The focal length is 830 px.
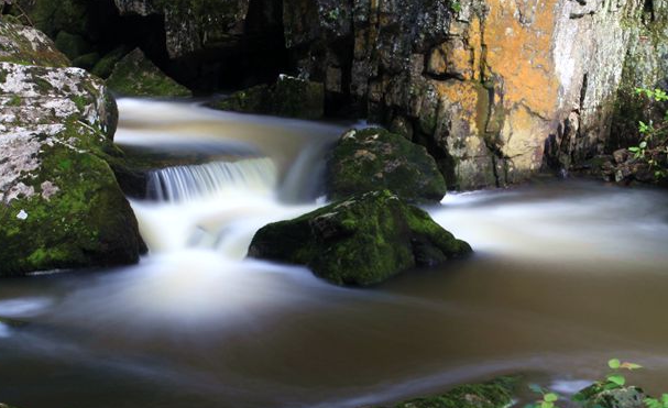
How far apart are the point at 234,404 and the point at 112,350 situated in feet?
3.98

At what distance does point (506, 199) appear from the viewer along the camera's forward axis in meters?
9.91

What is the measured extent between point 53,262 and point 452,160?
4909 mm

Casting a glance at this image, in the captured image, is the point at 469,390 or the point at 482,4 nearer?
the point at 469,390

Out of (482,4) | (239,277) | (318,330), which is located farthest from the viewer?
(482,4)

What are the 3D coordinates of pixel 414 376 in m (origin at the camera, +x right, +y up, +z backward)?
(0.52, -1.12, -5.30)

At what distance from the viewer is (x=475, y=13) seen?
9685 millimetres

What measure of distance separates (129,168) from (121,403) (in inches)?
167

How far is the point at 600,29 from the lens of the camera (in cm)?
1086

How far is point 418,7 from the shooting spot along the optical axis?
10095 millimetres

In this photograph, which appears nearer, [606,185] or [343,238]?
[343,238]

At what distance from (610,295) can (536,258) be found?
110cm

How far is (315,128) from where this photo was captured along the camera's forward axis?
430 inches

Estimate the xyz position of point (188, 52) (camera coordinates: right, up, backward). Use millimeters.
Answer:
(-2284, 2386, -13271)

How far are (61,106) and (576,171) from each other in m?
6.51

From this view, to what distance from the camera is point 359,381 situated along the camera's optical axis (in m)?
5.25

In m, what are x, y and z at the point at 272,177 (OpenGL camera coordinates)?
(-0.71, 0.30, -9.67)

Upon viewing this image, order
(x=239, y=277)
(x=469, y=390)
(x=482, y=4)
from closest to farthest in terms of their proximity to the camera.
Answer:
(x=469, y=390) < (x=239, y=277) < (x=482, y=4)

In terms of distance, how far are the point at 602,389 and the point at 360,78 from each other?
305 inches

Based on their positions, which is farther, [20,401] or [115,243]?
[115,243]

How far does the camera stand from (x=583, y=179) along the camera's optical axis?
10864mm

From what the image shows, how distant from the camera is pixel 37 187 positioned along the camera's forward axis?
7.23 meters

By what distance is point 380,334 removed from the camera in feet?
19.8
